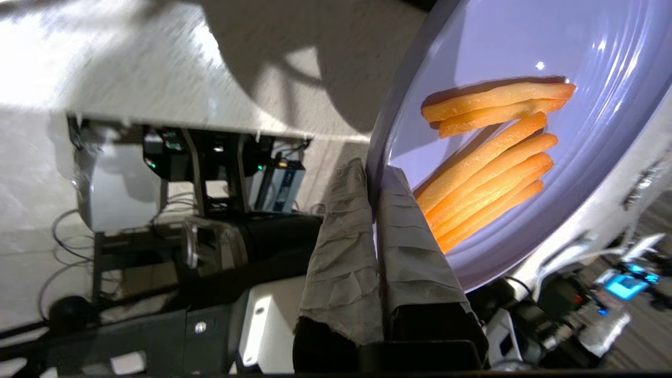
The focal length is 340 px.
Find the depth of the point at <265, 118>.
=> 0.206m from the camera.
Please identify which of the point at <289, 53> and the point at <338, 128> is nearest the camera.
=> The closer one is the point at <289, 53>.
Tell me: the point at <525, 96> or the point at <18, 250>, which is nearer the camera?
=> I'd say the point at <525, 96>.
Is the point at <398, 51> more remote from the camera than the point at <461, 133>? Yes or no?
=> Yes.
